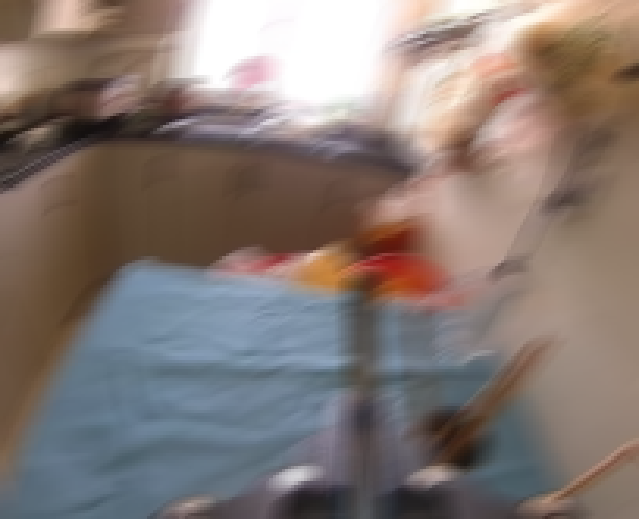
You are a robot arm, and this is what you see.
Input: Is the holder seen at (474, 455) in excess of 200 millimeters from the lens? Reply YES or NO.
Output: YES
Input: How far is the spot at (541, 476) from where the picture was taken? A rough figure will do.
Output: 362 millimeters
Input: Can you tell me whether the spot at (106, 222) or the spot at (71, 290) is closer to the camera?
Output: the spot at (71, 290)
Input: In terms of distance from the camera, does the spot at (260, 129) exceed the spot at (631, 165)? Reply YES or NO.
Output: YES
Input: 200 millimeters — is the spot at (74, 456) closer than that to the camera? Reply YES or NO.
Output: NO
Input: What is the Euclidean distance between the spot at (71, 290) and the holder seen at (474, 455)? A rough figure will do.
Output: 1605 millimeters
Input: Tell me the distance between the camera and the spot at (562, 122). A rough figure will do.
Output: 532 millimeters
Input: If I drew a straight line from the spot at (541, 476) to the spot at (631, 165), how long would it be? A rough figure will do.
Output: 543 millimeters
